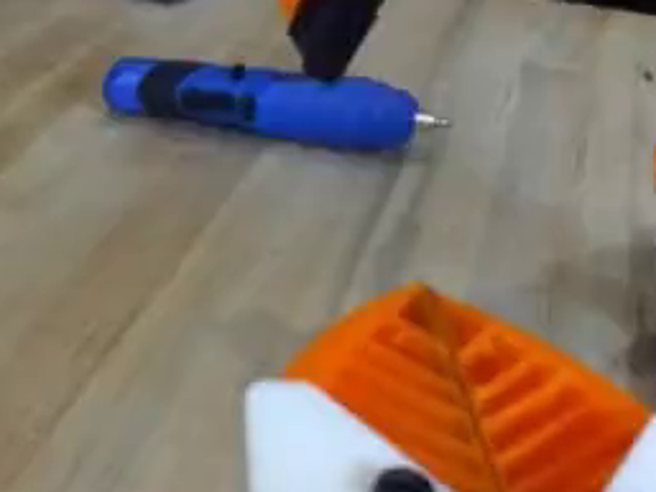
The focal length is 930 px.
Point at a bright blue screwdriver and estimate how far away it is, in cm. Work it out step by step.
Location: (256, 100)
Endpoints: (102, 86), (442, 123)
Size in pixels = sqrt((442 - 102)^2 + (123 - 86)^2) = 342 px
Actual size ≈ 23.1 cm
Depth = focal length * actual size / size in pixels = 930 * 23.1 / 342 = 62.8 cm
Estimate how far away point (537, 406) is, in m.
0.134
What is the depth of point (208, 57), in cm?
72.8
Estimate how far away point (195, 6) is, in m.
0.821
